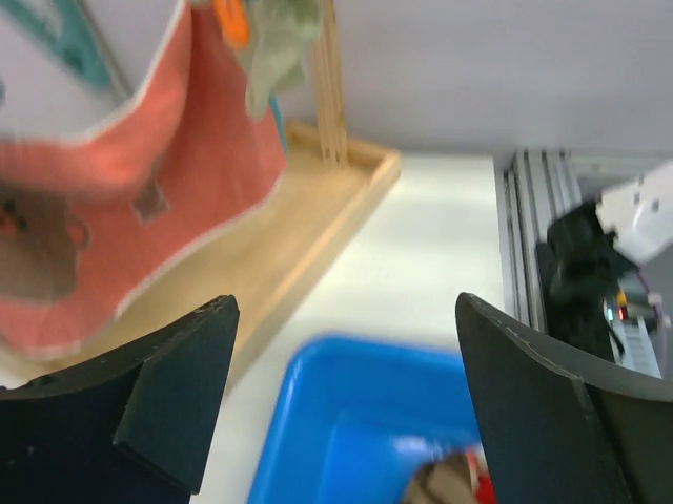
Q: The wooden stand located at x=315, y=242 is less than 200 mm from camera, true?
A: No.
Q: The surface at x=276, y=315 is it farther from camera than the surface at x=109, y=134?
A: Yes.
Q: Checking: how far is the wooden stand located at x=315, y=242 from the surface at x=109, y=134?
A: 280 mm.
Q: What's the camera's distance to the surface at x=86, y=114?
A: 719 mm.
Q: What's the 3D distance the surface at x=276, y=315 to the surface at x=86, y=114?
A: 526 mm.
